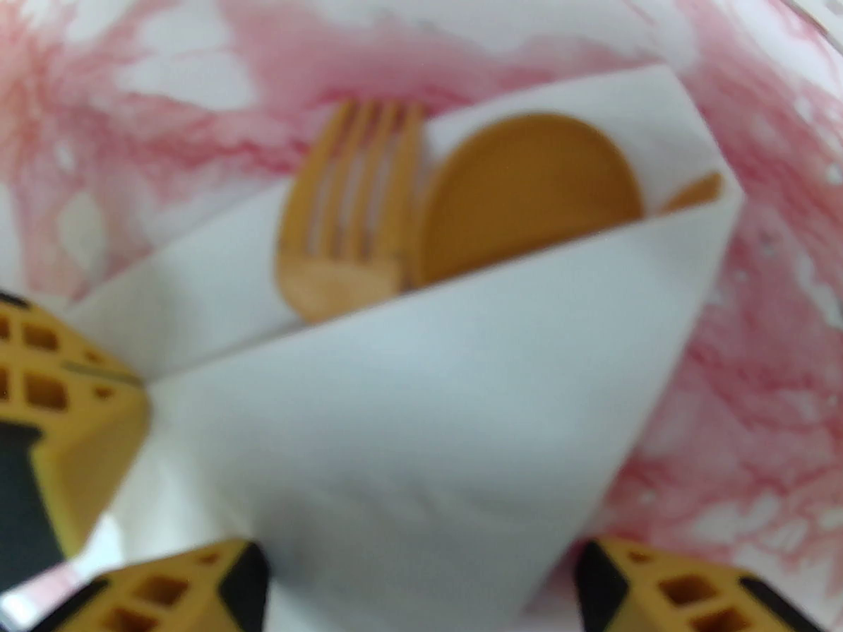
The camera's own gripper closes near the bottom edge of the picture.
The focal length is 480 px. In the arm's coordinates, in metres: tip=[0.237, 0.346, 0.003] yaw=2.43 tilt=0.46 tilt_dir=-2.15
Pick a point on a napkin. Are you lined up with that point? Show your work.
Napkin: pixel (415, 452)
Going straight down, the gripper lands at: (435, 575)
Offset right in the image ≈ -0.004 m
Offset up in the image ≈ 0.029 m
Image right, in the arm's axes = (cos(yaw), sin(yaw)) = (cos(2.43), sin(2.43)) = (-0.757, 0.653)
Image up, in the arm's axes = (-sin(yaw), cos(yaw)) = (-0.653, -0.757)
Move = offset right * image right + offset up * image up = -0.004 * (-0.757, 0.653) + 0.029 * (-0.653, -0.757) = (-0.016, -0.025) m
New position = tip + move = (0.237, 0.346) + (-0.016, -0.025) = (0.221, 0.321) m
Length of the move = sqrt((-0.016)^2 + (-0.025)^2) = 0.030 m
Lined up (within 0.02 m)? 0.030 >= 0.02, so no
